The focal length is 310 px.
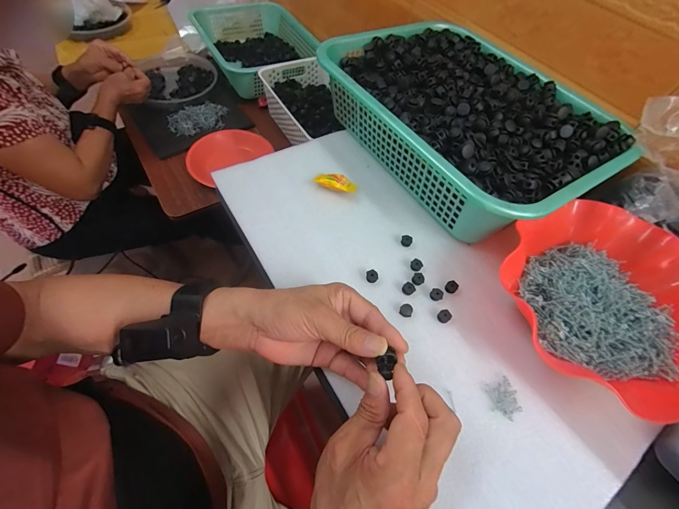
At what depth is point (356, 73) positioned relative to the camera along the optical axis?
1.504 feet

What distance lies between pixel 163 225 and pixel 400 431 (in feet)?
2.780

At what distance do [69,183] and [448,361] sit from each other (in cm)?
74.3

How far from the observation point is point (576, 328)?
317 millimetres

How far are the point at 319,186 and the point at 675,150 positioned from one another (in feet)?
1.391

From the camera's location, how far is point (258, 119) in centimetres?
85.2

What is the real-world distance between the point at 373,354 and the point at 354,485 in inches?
3.32

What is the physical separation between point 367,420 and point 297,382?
0.313 meters

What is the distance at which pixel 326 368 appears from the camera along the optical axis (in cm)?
29.9

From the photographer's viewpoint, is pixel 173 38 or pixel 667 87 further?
pixel 173 38

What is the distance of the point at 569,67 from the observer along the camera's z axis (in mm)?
447

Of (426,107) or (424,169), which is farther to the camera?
(426,107)

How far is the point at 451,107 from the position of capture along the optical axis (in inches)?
16.41

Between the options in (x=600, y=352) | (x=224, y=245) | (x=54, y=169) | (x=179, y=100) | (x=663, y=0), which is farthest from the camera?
(x=224, y=245)

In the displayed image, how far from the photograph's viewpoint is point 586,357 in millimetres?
302

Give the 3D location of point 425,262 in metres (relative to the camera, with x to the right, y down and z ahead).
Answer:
(0.106, 0.009, 0.376)

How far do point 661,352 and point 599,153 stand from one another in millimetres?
238

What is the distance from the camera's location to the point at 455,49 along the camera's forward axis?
494 mm

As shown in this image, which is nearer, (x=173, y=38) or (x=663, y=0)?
(x=663, y=0)

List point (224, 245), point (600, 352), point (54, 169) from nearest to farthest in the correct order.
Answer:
point (600, 352) → point (54, 169) → point (224, 245)

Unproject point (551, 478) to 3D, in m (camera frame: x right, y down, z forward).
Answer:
(0.181, 0.191, 0.262)

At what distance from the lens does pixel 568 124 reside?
0.401 m

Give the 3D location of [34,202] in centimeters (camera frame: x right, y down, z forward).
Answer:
(-65.6, -11.2, 66.0)
